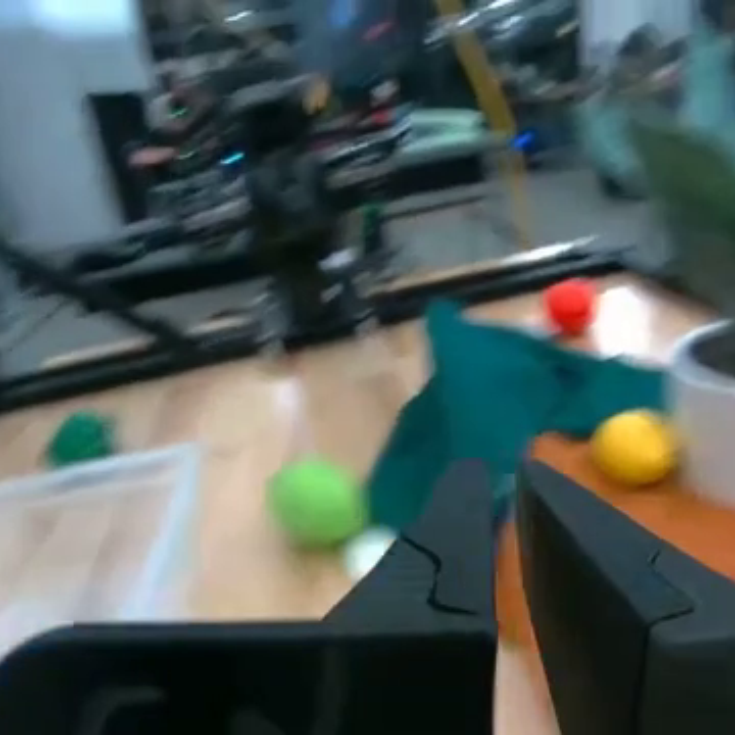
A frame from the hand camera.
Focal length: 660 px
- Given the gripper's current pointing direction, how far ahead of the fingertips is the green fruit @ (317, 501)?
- 23.3 cm
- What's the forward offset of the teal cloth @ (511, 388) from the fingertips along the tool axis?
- 35.2 cm
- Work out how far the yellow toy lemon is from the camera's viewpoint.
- 38.5 cm
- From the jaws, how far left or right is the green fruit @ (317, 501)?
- left 7.5 cm
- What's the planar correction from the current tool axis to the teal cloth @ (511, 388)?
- right 4.9 cm and down 12.6 cm
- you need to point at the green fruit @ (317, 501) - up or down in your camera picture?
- down
